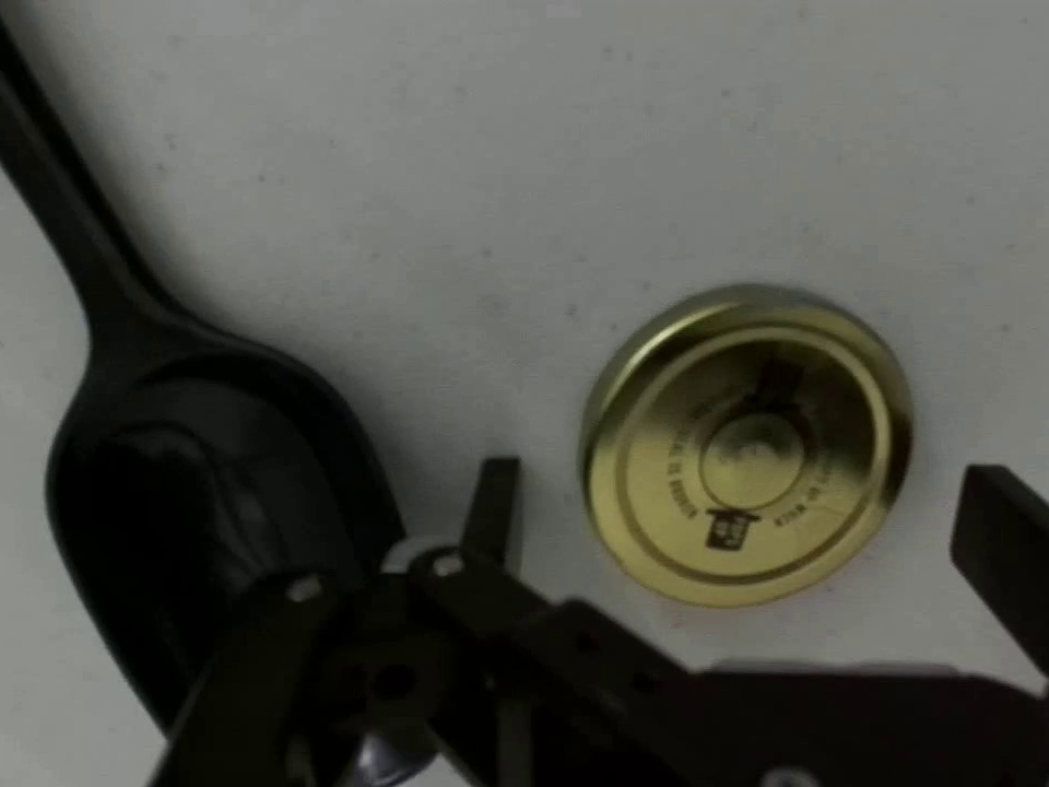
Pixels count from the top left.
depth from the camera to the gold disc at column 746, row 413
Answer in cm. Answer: 15.6 cm.
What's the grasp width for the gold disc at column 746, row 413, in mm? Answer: 67 mm.
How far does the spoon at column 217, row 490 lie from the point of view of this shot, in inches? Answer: 5.0 in.
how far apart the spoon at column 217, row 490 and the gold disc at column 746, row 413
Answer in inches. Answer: 3.7 in.
